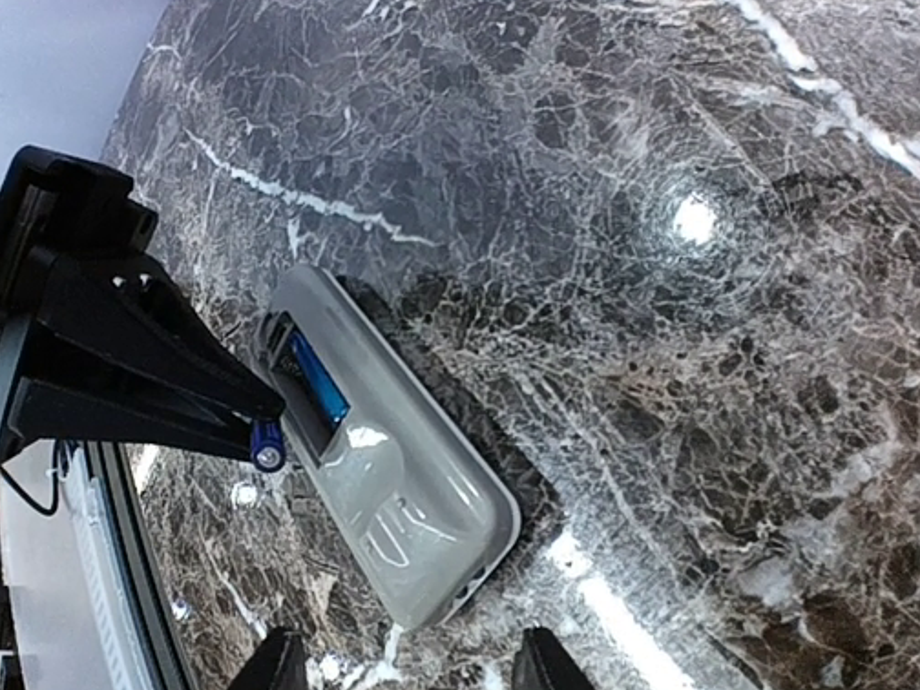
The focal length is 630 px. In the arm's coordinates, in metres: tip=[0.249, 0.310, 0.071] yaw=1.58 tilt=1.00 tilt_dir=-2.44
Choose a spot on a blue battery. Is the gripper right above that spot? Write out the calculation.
Blue battery: at (331, 402)
Where the gripper would land: (596, 604)
Error right in the picture ≈ -0.075 m
Error up in the picture ≈ 0.056 m
Picture right, in the arm's axes = (cos(yaw), sin(yaw)) = (cos(1.58), sin(1.58)) = (-0.009, 1.000)
Picture up, in the arm's axes = (-sin(yaw), cos(yaw)) = (-1.000, -0.009)
Move = error right · picture right + error up · picture up = -0.075 · (-0.009, 1.000) + 0.056 · (-1.000, -0.009) = (-0.055, -0.076) m
New position = tip + move = (0.249, 0.310) + (-0.055, -0.076) = (0.194, 0.234) m
Length of the move = √((-0.055)² + (-0.076)²) = 0.094 m
Lined up (within 0.02 m)? 0.094 ≥ 0.02, so no
